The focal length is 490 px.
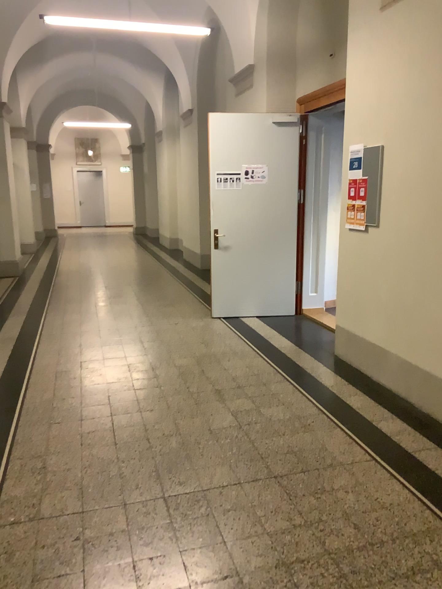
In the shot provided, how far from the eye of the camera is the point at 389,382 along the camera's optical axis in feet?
12.4

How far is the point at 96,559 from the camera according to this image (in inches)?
81.2

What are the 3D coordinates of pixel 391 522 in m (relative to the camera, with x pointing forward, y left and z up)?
(2.27, -0.79, -1.09)

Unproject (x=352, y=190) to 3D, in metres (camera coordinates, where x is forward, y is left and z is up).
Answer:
(3.95, -1.07, 0.78)

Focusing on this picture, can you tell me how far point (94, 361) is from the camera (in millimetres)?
4410

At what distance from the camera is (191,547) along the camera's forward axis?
6.97 ft

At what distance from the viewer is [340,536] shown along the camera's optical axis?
7.15 ft

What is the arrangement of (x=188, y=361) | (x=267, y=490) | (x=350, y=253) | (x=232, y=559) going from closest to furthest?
(x=232, y=559), (x=267, y=490), (x=350, y=253), (x=188, y=361)

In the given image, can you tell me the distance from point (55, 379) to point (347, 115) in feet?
10.6

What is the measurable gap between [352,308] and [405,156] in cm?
136

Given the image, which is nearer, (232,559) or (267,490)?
(232,559)

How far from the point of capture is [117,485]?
8.44ft

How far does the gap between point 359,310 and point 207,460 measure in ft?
6.47

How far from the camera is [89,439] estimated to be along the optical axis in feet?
9.98

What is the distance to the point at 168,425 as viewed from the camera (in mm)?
3227

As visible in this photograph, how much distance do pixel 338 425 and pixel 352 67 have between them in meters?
2.81

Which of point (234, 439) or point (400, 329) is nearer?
point (234, 439)

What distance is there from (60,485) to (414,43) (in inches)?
136

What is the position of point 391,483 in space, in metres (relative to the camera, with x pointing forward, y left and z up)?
(2.57, -0.90, -1.02)

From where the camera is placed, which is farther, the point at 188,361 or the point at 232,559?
the point at 188,361

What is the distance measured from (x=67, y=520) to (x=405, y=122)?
3182mm

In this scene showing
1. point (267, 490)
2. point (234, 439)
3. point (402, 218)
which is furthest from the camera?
point (402, 218)

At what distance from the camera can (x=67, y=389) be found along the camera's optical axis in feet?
12.5
